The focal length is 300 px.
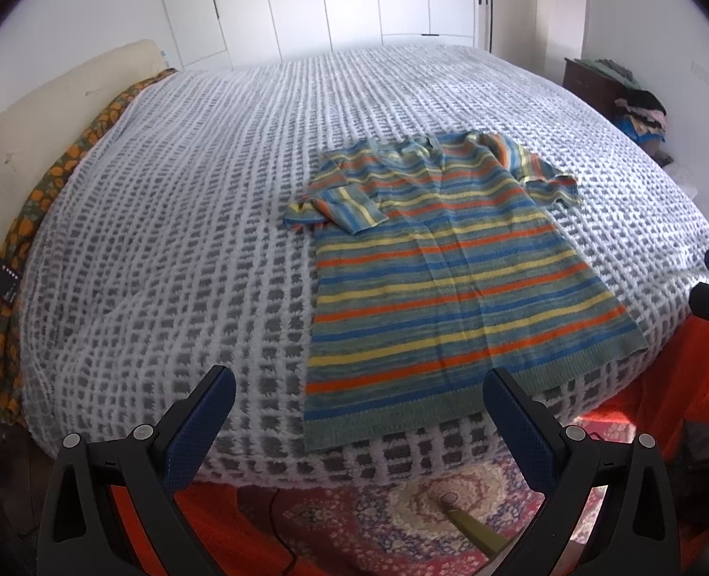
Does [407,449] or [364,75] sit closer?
[407,449]

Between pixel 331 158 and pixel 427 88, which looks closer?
pixel 331 158

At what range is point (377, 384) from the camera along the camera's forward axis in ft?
0.899

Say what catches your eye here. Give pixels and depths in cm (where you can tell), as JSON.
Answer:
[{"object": "orange fleece", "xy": [689, 374]}, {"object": "orange-flowered cloth", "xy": [48, 182]}, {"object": "big bed", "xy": [169, 206], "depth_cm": 52.1}, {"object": "striped sweater", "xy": [448, 283], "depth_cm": 33.5}]

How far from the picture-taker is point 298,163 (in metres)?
0.560

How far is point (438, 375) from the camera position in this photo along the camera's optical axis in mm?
269

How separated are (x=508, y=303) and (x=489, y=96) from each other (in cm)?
77.8

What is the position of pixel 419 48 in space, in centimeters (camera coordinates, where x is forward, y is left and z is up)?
(122.7, -36.0, 132.8)

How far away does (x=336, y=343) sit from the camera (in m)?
0.308

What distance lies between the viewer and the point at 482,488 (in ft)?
1.759

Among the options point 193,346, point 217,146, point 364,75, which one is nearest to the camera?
point 193,346

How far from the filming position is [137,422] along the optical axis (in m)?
0.261

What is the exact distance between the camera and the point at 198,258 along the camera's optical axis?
429mm

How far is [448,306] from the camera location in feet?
1.036

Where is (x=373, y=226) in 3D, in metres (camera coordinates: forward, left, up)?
(0.411, -0.027, 0.087)

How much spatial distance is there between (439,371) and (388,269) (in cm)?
14.2

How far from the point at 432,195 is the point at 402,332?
23.4 centimetres

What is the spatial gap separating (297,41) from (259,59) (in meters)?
0.308
